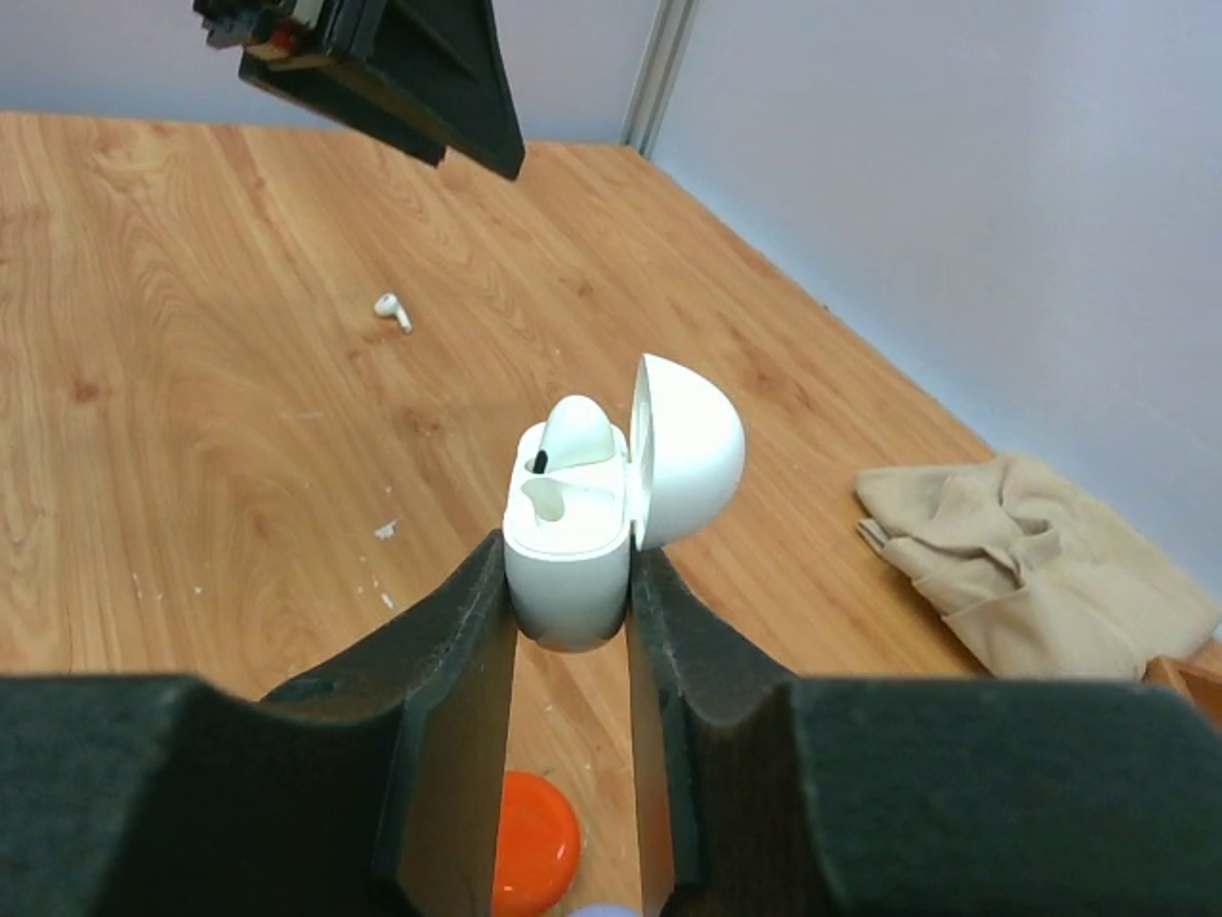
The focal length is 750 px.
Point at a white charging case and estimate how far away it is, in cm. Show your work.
Location: (575, 520)
Endpoints: (512, 599), (703, 378)
Span in pixels = sqrt((703 - 512)^2 + (599 - 378)^2) = 292 px
Real span ≈ 4.8 cm
Distance = focal length * real span / span in pixels = 750 * 4.8 / 292 = 12.3 cm
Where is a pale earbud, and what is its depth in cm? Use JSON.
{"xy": [579, 438], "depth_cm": 13.2}
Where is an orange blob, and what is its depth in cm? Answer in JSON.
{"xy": [541, 831], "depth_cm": 26.2}
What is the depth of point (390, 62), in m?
0.225
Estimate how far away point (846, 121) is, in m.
0.686
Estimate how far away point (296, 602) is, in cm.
32.5
